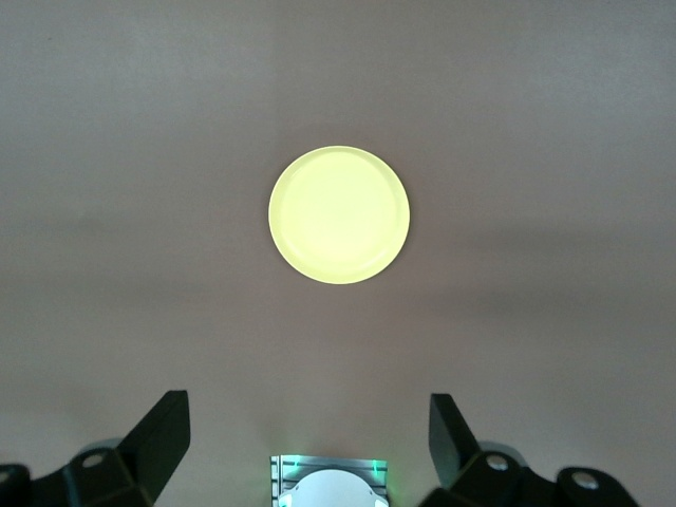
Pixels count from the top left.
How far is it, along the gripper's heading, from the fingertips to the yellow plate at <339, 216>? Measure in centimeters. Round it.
40
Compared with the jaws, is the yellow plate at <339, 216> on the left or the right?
right
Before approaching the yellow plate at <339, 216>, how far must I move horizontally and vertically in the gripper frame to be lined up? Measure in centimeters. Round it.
1 right; 7 up
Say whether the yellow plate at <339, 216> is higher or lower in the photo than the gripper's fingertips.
higher
